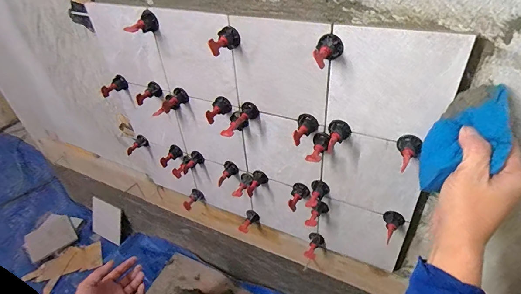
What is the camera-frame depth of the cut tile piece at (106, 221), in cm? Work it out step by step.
Edges: (92, 197), (118, 245)
Actual size parallel to the image plane ≈ 20.5 cm
Apparent size = √((118 - 92)² + (245 - 197)²) = 55 px
Focal length ≈ 310 px
Distance = focal length · actual size / apparent size = 310 · 20.5 / 55 = 115.5 cm
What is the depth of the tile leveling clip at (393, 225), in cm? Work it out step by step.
Edges: (388, 210), (388, 244)
Actual size parallel to the image plane ≈ 5.3 cm
Apparent size = 244 - 210 = 34 px
Distance = focal length · actual size / apparent size = 310 · 5.3 / 34 = 48.3 cm
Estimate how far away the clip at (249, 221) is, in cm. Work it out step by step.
Edges: (255, 211), (244, 233)
Actual size parallel to the image plane ≈ 5.3 cm
Apparent size = √((255 - 244)² + (233 - 211)²) = 25 px
Distance = focal length · actual size / apparent size = 310 · 5.3 / 25 = 65.7 cm
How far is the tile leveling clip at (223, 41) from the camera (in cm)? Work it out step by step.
Edges: (208, 47), (238, 33)
Actual size parallel to the image plane ≈ 4.6 cm
Apparent size = √((238 - 208)² + (47 - 33)²) = 33 px
Distance = focal length · actual size / apparent size = 310 · 4.6 / 33 = 43.2 cm
